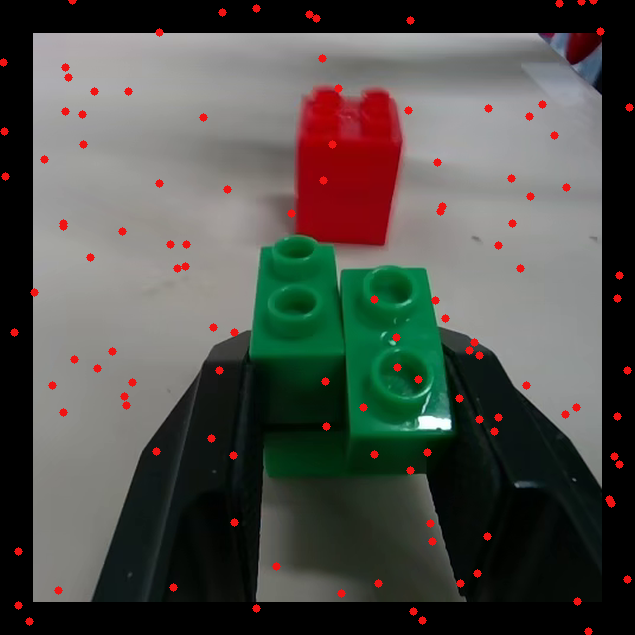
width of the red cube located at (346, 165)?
3.2 cm
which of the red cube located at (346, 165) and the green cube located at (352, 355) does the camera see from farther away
The red cube
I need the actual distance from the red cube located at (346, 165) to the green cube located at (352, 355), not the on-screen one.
8.7 cm
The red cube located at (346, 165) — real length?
4.8 cm
